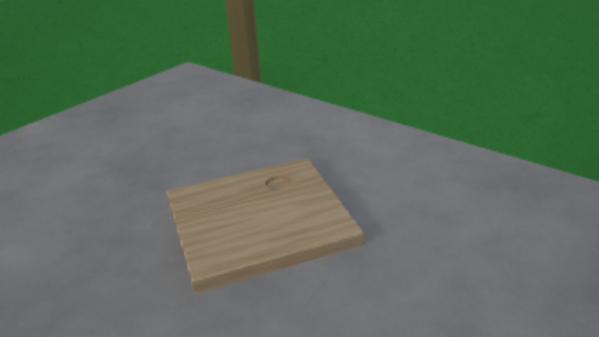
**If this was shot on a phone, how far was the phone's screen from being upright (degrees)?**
31°

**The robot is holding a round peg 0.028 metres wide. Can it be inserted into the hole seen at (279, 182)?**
No

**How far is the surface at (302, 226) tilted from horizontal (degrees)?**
0°

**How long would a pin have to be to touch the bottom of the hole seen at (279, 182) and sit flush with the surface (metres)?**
0.003 metres

